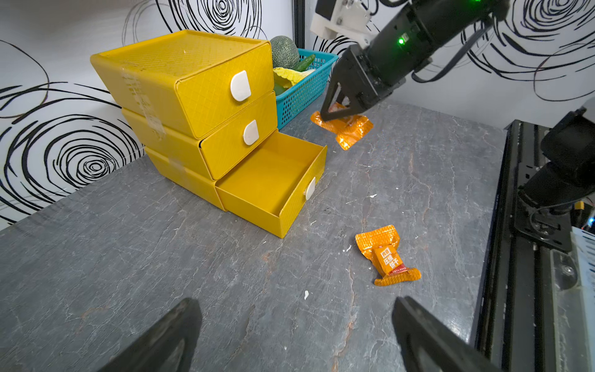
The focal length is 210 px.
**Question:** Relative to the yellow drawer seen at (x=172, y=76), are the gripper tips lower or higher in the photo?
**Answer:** Lower

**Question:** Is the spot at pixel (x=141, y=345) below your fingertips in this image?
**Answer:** Yes

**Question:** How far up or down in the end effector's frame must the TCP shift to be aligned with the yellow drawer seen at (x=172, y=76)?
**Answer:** Up: 3.4 in

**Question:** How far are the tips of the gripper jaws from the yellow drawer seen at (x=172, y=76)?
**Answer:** Around 10.6 in

